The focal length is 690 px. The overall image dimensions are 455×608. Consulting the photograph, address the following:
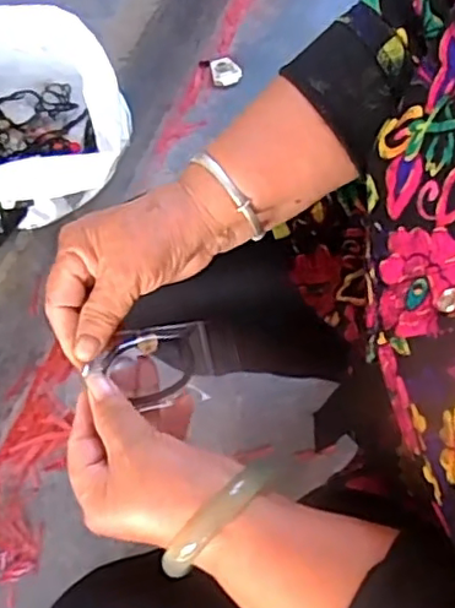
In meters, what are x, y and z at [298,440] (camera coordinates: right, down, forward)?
(0.090, 0.169, 0.864)

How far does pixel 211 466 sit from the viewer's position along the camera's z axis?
1.190ft

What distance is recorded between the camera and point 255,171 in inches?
15.88

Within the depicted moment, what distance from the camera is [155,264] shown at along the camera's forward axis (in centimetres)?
39.5

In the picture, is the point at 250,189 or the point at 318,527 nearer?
the point at 318,527

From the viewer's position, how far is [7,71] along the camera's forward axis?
2.683ft

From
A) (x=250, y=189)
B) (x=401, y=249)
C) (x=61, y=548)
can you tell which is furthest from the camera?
(x=61, y=548)

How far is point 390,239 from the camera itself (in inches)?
12.98

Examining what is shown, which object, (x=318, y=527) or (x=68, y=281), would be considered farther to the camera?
(x=68, y=281)

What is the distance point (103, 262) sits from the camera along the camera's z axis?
39.5 centimetres

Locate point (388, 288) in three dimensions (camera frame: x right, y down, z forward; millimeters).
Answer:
(78, -8, 331)

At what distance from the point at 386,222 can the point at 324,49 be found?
15.3 centimetres

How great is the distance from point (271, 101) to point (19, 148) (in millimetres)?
474

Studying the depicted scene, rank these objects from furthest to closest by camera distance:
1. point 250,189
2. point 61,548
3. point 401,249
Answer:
point 61,548 → point 250,189 → point 401,249

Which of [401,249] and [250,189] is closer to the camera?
[401,249]

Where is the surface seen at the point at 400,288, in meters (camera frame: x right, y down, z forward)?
(0.082, -0.008, 0.321)

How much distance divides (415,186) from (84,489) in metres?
0.232

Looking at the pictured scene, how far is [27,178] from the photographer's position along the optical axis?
68.9cm

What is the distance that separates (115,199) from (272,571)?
2.369 feet

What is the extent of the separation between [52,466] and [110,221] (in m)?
0.550

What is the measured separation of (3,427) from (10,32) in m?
0.457

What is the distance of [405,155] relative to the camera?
0.315 metres

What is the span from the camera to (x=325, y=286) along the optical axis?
48.4 cm
